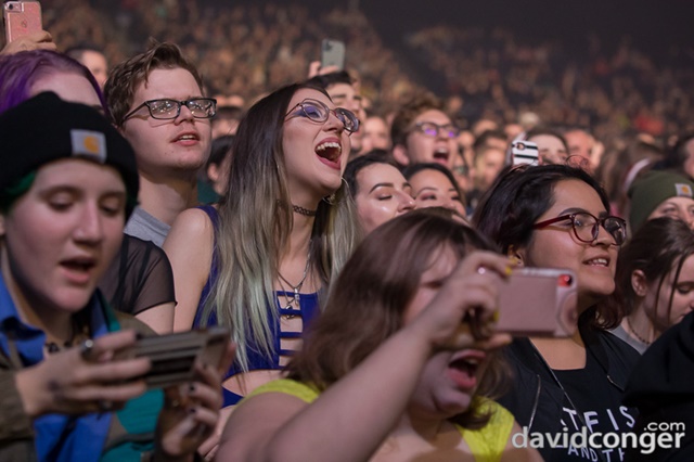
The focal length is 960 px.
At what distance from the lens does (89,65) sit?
5277 mm

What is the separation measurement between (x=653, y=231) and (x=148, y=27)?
9794mm

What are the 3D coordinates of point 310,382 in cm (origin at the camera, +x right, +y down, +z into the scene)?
(-7, 30, 189)

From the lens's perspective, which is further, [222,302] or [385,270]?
[222,302]

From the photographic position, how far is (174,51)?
3539 millimetres

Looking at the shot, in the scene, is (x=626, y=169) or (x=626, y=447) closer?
(x=626, y=447)

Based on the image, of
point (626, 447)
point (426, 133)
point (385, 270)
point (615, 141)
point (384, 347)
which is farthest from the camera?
point (615, 141)

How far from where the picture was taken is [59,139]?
1.62 meters

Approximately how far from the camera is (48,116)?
5.45 ft

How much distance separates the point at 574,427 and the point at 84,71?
1.59 m

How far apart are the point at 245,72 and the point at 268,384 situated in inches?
379

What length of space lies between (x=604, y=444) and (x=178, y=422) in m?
1.40

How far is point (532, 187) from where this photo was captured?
3.10 metres

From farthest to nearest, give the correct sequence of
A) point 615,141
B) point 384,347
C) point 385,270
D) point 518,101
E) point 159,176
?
point 518,101 → point 615,141 → point 159,176 → point 385,270 → point 384,347

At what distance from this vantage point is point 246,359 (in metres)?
2.87

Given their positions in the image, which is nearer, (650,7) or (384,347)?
(384,347)

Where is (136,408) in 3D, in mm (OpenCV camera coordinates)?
(-405, 341, 1843)

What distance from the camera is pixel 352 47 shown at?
1423 cm

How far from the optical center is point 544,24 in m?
16.1

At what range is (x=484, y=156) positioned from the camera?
7.14 meters

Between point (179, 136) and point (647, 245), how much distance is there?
6.06 ft

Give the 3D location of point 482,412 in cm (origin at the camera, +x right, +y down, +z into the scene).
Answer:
(29, 39, 206)

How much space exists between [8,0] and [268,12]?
10718 mm
